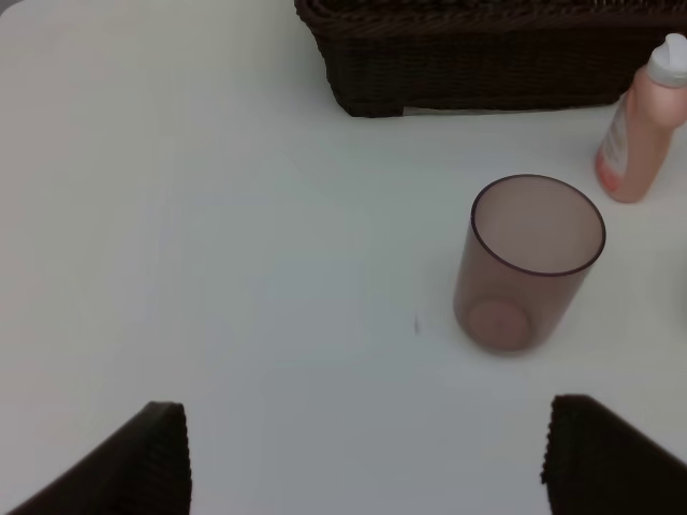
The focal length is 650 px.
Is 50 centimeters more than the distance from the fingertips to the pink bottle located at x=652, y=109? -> yes
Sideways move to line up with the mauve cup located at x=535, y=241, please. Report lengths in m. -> Estimate: 0.105 meters to the right.
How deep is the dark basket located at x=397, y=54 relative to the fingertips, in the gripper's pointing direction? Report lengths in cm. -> Estimated 38.7 centimeters.
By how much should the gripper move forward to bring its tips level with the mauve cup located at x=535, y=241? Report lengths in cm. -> Something like 24.9 centimeters.
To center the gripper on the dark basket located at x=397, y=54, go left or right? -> Right, judging by the image.
